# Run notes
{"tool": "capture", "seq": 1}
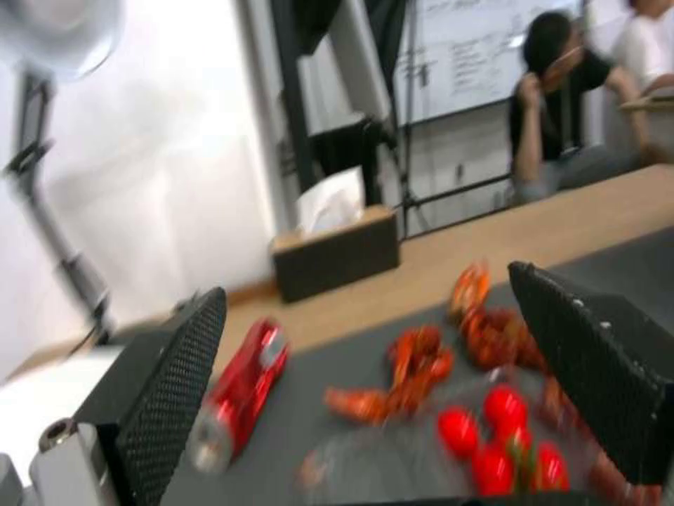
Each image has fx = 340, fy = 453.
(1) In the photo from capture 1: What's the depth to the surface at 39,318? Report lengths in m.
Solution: 0.634 meters
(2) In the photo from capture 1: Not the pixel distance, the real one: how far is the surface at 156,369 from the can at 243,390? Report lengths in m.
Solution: 0.293 meters
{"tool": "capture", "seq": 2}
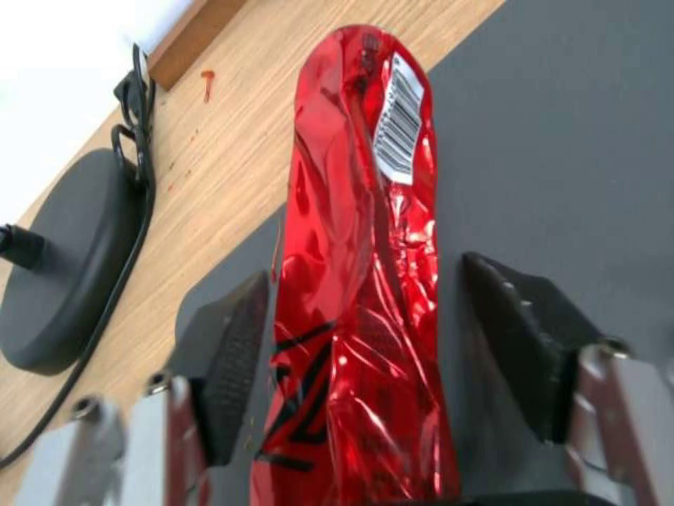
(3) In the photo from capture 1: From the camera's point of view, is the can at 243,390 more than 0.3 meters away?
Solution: yes
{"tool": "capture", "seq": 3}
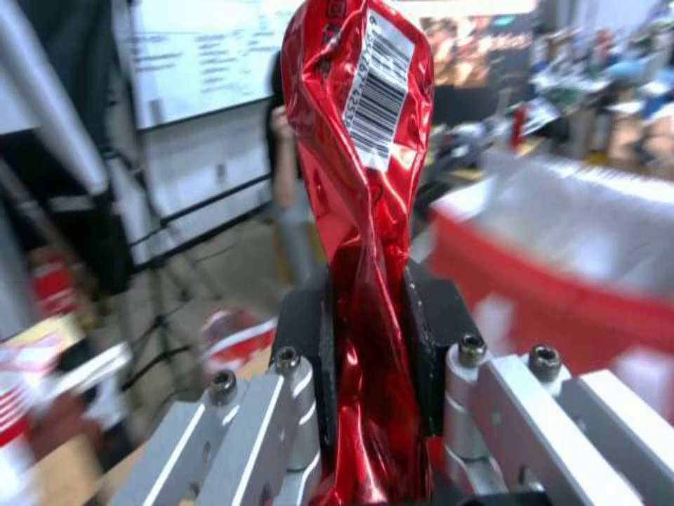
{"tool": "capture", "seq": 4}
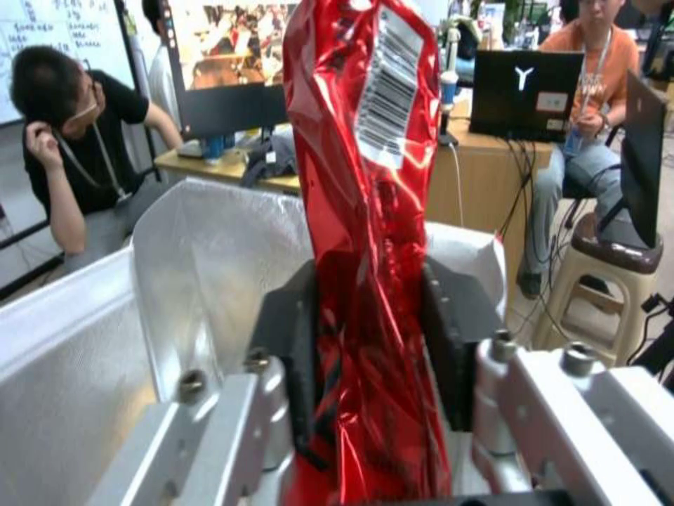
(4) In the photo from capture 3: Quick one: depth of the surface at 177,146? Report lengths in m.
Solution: 2.328 meters
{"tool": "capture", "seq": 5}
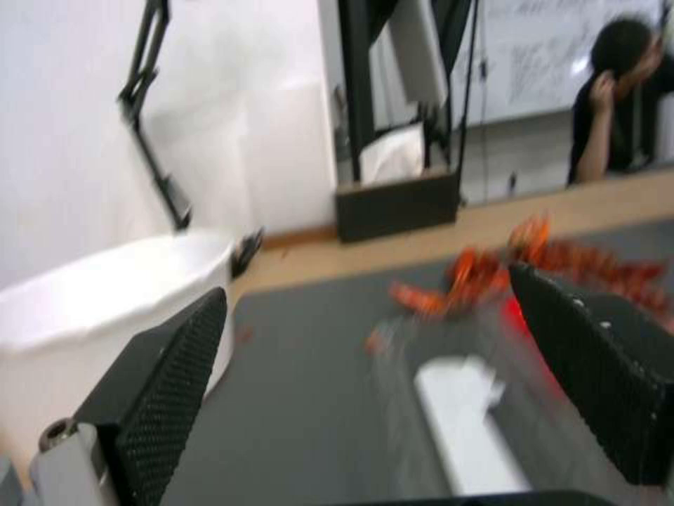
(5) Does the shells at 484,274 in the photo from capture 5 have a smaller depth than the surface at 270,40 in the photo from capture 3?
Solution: yes
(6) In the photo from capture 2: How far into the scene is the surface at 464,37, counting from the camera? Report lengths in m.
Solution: 0.184 meters
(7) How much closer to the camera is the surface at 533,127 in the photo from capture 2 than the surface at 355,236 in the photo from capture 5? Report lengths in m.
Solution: 0.476 meters
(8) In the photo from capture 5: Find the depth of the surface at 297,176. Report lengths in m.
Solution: 0.679 meters
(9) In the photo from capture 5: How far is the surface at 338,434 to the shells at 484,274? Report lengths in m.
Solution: 0.215 meters
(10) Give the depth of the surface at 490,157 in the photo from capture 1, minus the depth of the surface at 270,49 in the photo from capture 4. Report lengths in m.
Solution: 1.604 meters
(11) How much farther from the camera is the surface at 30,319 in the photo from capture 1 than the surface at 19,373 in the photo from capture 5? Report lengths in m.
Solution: 0.408 meters
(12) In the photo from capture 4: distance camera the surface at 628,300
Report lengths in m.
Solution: 1.167 meters
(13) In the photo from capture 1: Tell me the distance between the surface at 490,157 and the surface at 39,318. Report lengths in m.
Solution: 2.881 meters
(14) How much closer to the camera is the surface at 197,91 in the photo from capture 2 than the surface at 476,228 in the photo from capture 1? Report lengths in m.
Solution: 0.380 meters
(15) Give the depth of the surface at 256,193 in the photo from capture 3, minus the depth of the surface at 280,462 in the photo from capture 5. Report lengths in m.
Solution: 2.692 meters
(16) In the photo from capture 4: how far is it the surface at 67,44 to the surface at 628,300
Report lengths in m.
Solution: 2.880 meters
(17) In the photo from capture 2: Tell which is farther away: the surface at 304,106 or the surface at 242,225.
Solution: the surface at 242,225
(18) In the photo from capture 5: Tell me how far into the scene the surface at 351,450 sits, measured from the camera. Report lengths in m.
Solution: 0.239 meters
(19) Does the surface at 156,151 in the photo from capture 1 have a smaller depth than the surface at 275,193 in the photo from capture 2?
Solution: no
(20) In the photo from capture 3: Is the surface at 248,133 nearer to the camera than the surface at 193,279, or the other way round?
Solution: the surface at 193,279
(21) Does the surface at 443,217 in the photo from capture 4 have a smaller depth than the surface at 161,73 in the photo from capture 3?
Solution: yes
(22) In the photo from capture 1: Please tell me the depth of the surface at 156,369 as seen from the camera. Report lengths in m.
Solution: 0.082 meters
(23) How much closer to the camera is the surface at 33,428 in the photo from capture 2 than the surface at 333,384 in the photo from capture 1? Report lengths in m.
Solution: 0.146 meters
